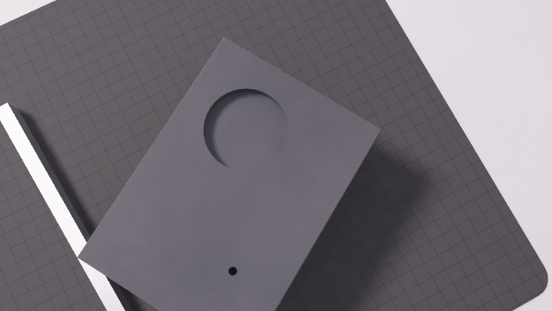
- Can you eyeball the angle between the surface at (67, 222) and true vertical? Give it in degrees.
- 89°
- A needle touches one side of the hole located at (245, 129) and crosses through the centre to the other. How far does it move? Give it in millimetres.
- 48mm
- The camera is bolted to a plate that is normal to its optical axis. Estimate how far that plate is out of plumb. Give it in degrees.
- 80°
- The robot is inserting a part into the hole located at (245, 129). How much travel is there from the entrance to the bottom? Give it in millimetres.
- 6mm
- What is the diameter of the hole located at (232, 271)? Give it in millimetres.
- 5mm
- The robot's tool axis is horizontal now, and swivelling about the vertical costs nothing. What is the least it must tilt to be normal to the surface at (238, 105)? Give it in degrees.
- 90°
